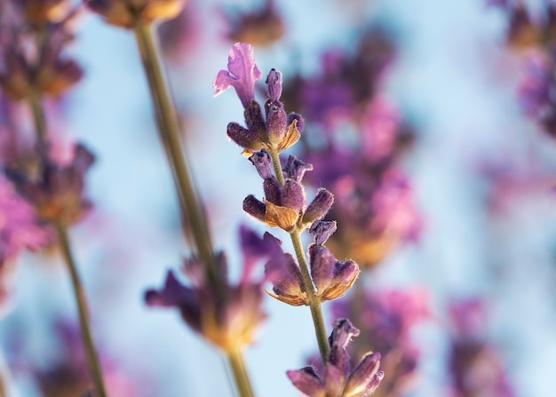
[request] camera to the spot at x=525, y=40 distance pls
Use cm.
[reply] Around 27.0 centimeters.
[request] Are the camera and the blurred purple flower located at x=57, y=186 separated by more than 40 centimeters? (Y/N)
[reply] N.
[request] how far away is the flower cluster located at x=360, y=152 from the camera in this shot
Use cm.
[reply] Around 28.8 centimeters.
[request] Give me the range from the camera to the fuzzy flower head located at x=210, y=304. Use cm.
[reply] Around 19.4 centimeters.
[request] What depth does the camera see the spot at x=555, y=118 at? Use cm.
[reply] Around 23.0 centimeters.
